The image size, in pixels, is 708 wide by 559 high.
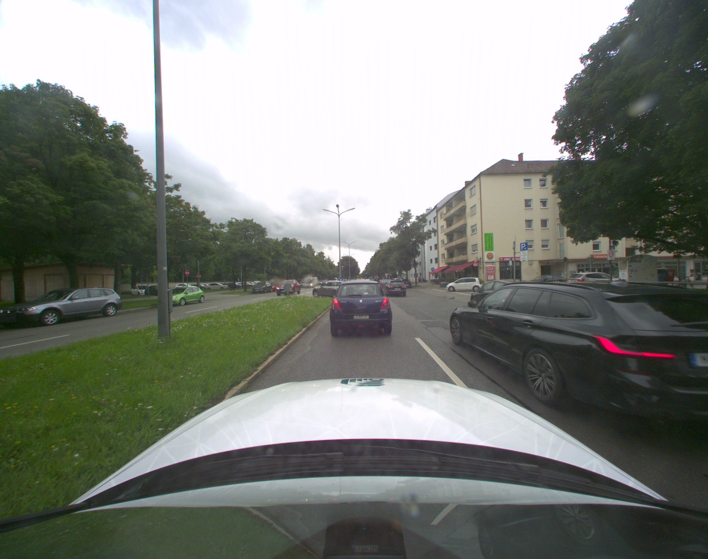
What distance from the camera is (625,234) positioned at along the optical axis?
1616 centimetres

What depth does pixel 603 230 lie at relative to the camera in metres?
16.2

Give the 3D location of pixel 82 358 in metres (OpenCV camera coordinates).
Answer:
(-4.97, 1.43, 4.76)

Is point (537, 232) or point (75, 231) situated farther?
point (537, 232)

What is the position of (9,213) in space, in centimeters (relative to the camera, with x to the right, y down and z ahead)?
(-2089, -381, 1583)

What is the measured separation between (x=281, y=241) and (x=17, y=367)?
46.9 meters

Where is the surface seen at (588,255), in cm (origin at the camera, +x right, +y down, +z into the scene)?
(2902, -279, 3353)

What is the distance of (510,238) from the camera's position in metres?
35.2

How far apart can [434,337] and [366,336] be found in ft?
5.69

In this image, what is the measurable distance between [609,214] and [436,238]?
4234 centimetres

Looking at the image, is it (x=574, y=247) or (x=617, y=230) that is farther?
(x=574, y=247)

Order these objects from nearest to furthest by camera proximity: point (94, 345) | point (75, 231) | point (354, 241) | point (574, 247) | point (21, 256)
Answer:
point (94, 345), point (75, 231), point (21, 256), point (574, 247), point (354, 241)

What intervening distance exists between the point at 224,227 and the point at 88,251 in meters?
34.5

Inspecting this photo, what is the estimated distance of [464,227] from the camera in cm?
4246

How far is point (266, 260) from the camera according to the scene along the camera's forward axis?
40.2m

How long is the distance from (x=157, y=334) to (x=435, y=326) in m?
7.49

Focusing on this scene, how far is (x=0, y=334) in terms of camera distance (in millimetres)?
9840

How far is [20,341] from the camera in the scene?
811cm

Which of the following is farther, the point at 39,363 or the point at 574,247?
the point at 574,247

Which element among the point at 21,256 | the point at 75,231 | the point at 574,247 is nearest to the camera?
the point at 75,231

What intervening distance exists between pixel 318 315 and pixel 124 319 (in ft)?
33.6

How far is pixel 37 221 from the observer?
15.4m

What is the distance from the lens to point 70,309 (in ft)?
41.4
